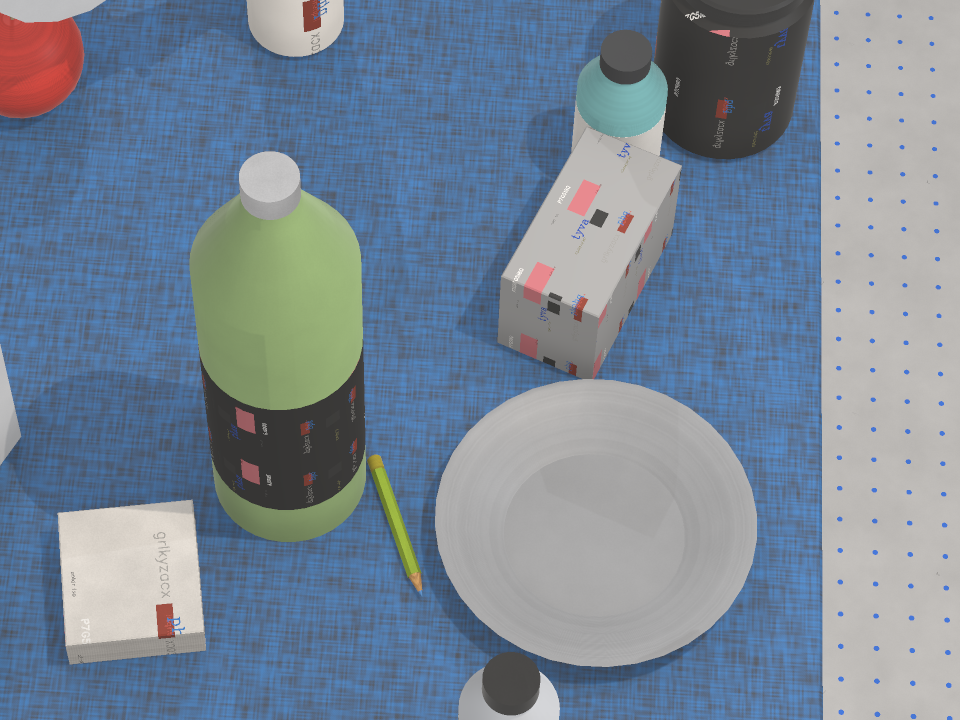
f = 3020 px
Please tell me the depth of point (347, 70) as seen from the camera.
Looks like 189 cm.

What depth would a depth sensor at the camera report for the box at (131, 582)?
168 cm from the camera.

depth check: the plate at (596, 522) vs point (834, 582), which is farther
Probably point (834, 582).

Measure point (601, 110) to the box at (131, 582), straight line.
Just about 39 cm.

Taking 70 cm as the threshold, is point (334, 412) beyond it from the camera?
Yes

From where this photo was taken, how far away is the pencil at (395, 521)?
Roughly 172 cm.

